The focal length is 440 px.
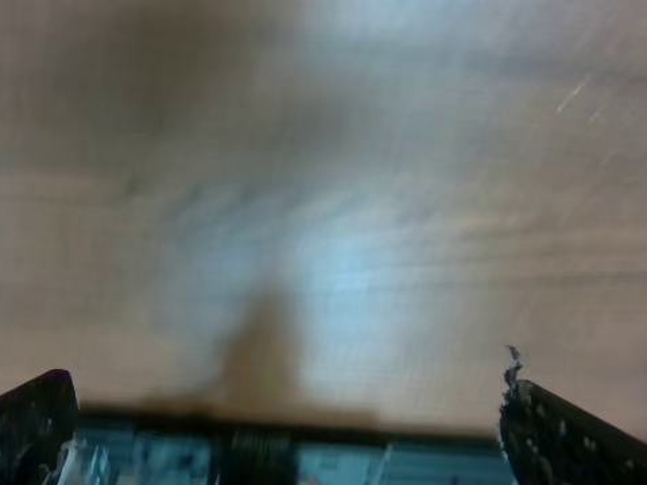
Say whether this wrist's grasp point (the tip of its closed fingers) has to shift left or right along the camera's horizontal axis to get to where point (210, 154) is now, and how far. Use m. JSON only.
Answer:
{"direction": "left", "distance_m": 0.057}

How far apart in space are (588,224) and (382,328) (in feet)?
0.483

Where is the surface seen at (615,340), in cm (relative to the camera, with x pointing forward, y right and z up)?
(33.4, 21.4, -7.2)

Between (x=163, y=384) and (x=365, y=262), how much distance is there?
18.8 centimetres

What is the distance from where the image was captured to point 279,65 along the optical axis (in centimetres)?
22.6

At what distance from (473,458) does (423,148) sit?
282 mm

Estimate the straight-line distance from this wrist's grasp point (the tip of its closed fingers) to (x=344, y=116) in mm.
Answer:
180

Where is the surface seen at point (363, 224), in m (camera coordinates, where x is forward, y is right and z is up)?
(0.275, 0.024, 0.011)

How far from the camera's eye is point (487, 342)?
32.9 cm

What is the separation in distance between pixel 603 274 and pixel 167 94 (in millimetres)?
297

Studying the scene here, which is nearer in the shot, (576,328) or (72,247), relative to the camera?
(72,247)

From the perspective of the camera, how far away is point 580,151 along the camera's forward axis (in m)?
0.259

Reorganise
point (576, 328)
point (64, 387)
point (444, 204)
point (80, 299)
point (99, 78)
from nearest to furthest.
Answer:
point (64, 387) → point (99, 78) → point (444, 204) → point (80, 299) → point (576, 328)

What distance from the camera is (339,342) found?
32.2cm

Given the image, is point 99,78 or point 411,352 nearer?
point 99,78

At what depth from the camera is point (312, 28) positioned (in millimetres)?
219

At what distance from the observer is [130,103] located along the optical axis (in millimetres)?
230

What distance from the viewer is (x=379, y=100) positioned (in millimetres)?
238

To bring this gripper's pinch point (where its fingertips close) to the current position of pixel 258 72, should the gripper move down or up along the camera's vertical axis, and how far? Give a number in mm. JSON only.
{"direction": "up", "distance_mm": 123}

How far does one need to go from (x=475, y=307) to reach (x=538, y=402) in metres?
0.236

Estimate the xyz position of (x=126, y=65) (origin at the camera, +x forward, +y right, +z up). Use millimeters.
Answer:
(221, -103, 92)

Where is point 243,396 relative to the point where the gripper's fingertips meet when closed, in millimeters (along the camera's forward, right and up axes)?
(250, -57, -89)

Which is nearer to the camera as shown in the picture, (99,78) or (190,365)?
(99,78)

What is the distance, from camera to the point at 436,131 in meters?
0.248

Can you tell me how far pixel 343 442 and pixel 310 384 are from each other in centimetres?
5.5

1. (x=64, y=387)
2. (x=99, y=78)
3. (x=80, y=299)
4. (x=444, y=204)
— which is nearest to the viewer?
(x=64, y=387)

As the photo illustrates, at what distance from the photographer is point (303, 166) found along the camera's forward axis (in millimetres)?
254
